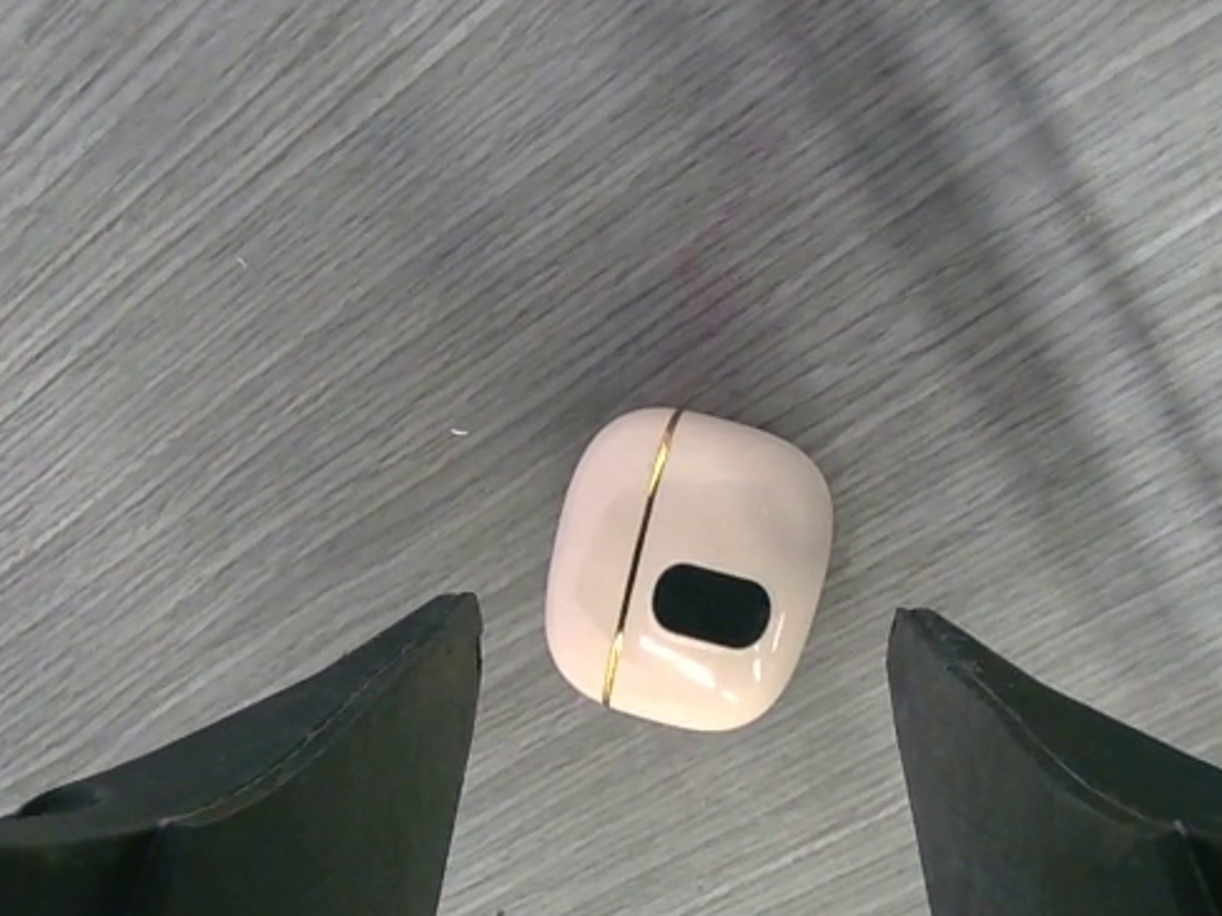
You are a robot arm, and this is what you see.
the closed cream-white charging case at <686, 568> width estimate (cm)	4.3
